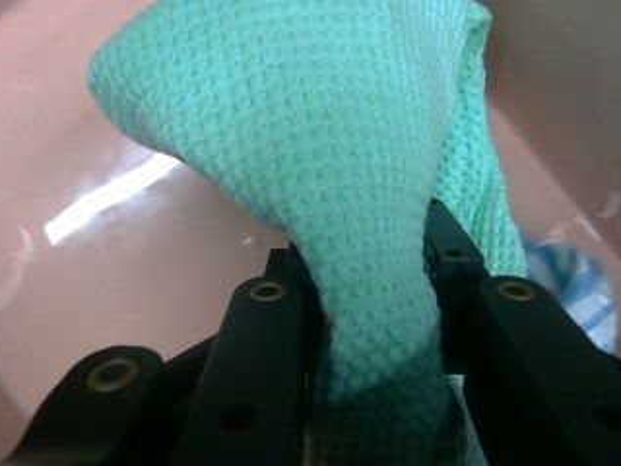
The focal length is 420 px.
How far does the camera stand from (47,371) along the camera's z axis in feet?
0.438

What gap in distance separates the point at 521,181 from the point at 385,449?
10.3cm

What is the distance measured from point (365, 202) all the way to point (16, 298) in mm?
118

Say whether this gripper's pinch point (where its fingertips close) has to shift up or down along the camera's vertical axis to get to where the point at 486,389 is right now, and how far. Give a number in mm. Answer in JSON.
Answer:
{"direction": "down", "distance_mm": 19}

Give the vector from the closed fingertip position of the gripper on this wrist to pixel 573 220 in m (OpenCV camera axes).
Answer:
(0.071, -0.012, 0.022)

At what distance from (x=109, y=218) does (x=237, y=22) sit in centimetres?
8.1

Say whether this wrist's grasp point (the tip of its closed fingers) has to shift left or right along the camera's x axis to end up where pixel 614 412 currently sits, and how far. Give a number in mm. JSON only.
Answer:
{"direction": "right", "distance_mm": 20}

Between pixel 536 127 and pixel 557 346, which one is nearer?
pixel 557 346

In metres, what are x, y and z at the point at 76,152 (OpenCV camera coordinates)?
(-0.071, -0.025, 0.133)

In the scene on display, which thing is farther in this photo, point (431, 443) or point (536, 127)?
point (536, 127)

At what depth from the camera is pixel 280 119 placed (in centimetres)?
7.6

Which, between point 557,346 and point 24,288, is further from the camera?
point 24,288

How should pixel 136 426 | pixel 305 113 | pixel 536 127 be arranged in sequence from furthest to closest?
pixel 536 127
pixel 305 113
pixel 136 426

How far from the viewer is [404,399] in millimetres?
72

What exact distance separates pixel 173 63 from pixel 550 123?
0.111 m

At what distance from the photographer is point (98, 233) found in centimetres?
13.3

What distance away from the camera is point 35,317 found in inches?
5.25

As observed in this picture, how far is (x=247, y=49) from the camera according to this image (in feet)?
0.253

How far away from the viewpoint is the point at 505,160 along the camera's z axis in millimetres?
137

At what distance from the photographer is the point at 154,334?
133 mm

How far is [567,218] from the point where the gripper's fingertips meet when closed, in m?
0.074

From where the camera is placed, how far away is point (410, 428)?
7.2cm

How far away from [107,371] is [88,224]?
0.084 meters

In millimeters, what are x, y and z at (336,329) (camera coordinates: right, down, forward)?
(5, 17, 73)

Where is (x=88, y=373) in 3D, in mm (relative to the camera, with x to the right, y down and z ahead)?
(-31, 20, 61)

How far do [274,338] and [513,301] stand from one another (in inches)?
1.62

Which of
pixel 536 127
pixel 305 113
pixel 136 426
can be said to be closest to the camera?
pixel 136 426
